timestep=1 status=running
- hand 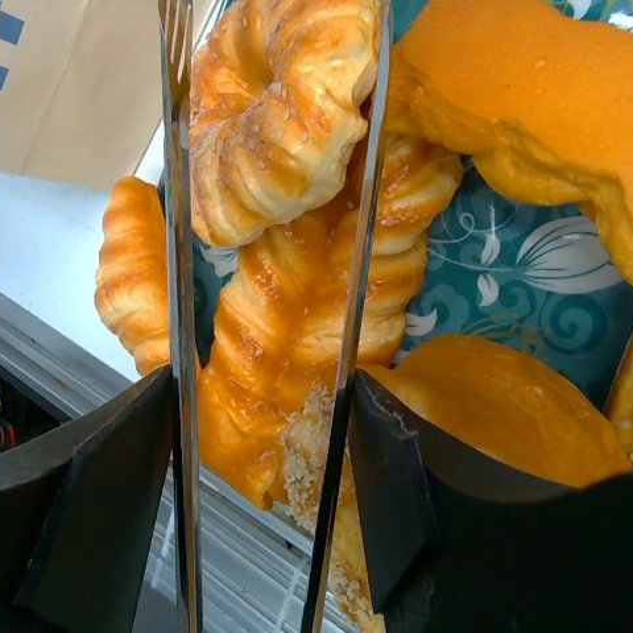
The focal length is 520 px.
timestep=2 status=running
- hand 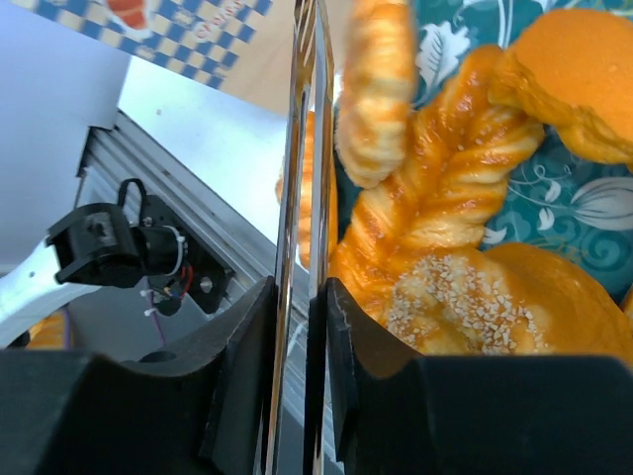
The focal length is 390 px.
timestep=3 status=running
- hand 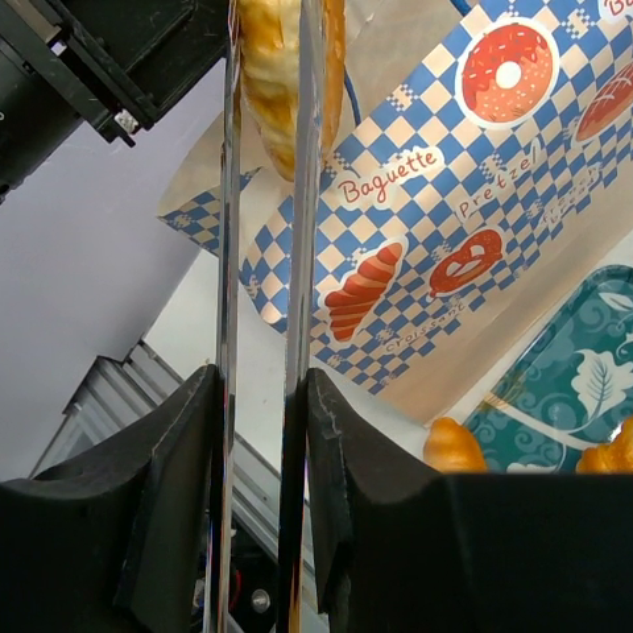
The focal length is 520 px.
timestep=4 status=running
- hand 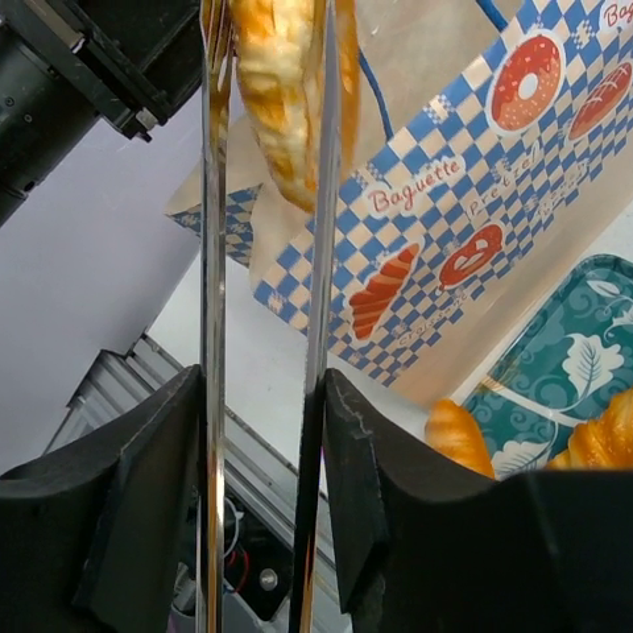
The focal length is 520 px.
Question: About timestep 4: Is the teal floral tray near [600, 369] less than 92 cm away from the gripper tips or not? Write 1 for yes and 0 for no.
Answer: 1

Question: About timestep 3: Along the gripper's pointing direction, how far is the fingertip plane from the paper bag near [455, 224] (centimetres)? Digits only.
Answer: 13.3

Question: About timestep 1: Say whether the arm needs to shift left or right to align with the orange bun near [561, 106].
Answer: right

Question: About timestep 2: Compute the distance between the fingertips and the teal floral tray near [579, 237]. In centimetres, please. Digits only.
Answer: 21.4

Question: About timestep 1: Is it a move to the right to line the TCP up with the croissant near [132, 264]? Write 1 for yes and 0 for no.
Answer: 0

